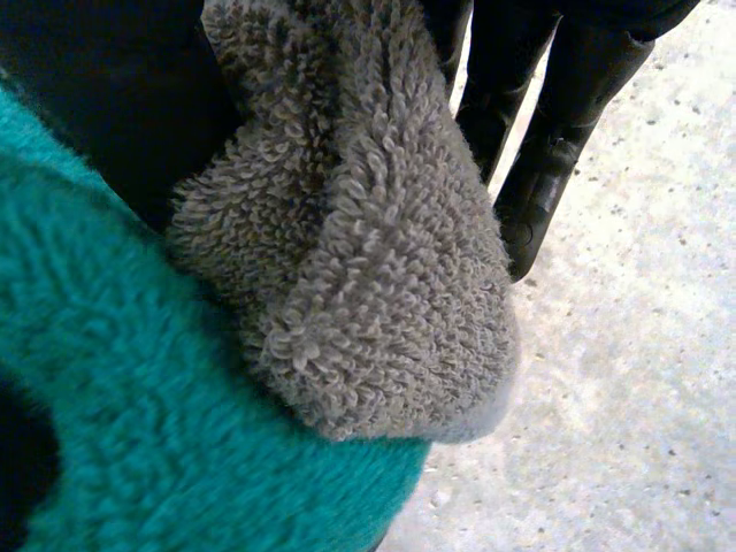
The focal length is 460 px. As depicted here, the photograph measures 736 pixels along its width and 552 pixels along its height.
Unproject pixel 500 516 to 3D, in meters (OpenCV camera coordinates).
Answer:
(0.143, 0.256, 0.471)

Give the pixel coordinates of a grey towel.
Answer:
(368, 289)

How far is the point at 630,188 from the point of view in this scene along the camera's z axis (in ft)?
1.701

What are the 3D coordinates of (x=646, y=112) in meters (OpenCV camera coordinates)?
(0.336, -0.190, 0.533)

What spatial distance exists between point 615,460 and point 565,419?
0.212 feet

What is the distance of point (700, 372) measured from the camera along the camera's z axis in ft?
1.571

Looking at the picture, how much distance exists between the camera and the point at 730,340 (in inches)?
18.97

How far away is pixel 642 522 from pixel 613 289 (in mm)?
241

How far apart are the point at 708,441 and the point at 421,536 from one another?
316 mm

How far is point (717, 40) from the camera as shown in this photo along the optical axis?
21.30 inches

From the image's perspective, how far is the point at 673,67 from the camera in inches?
21.23

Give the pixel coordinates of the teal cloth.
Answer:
(139, 461)

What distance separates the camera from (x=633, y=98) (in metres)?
0.537

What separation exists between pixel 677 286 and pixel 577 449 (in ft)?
0.689

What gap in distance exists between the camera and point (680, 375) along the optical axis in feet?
1.575

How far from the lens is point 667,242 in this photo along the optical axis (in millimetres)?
505
